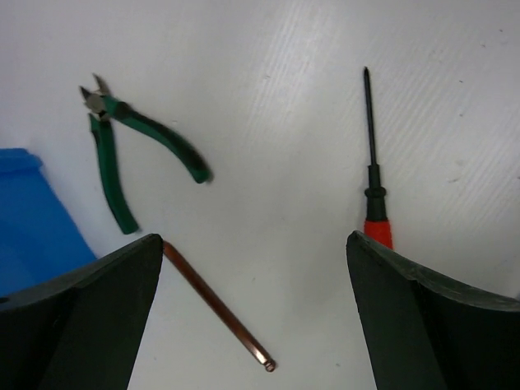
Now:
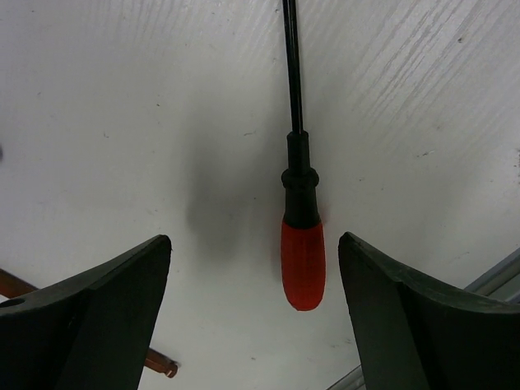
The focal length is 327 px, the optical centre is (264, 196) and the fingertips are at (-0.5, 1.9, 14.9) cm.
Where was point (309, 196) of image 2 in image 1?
[380, 202]
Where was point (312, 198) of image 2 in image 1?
[382, 204]
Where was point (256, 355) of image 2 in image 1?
[339, 361]
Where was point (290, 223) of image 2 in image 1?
[369, 218]
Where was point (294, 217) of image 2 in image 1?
[372, 214]
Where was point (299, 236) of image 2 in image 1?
[374, 226]
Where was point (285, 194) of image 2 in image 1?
[366, 201]
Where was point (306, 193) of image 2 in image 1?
[378, 200]
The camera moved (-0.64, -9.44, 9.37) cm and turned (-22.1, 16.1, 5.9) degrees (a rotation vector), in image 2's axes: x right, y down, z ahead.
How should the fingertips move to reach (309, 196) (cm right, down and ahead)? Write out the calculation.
In image 1: (380, 202)
Lens distortion: small
Corrected for the turn = (380, 202) rotated by (22.1, -16.1, -5.9) degrees = (281, 65)
Parallax in y = 65 − 196 = -131 px
Pixels from centre = 65 − 196 = -131 px
Depth = (focal length × move down − pixels from centre × move ahead) ÷ parallax = (327 × (-9.44) − (-131) × 9.37) ÷ (-131) = (-3086.88 − (-1227.47)) ÷ (-131) = -1859.41 ÷ (-131) = 14.2 cm
Right of the camera = (x − centre x) × depth ÷ focal length = (309 − 264) × 14.2 ÷ 327 = 2.0 cm
Down from the camera = (y − centre y) × depth ÷ focal length = (196 − 196) × 14.2 ÷ 327 = 0.0 cm
From the fingertips = (right, down, depth) − fingertips = (2.0, 0.0, 14.2) − (-0.5, 1.9, 14.9) = (2.5, -1.9, -0.7) cm
Between the fingers? maybe
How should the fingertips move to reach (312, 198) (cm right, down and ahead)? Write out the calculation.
In image 1: (382, 204)
Lens distortion: small
Corrected for the turn = (382, 204) rotated by (22.1, -16.1, -5.9) degrees = (283, 67)
Parallax in y = 67 − 198 = -131 px
Pixels from centre = 67 − 196 = -129 px
Depth = (focal length × move down − pixels from centre × move ahead) ÷ parallax = (327 × (-9.44) − (-129) × 9.37) ÷ (-131) = (-3086.88 − (-1208.73)) ÷ (-131) = -1878.15 ÷ (-131) = 14.3 cm
Right of the camera = (x − centre x) × depth ÷ focal length = (312 − 264) × 14.3 ÷ 327 = 2.1 cm
Down from the camera = (y − centre y) × depth ÷ focal length = (198 − 196) × 14.3 ÷ 327 = 0.1 cm
From the fingertips = (right, down, depth) − fingertips = (2.1, 0.1, 14.3) − (-0.5, 1.9, 14.9) = (2.6, -1.8, -0.6) cm
Between the fingers? maybe
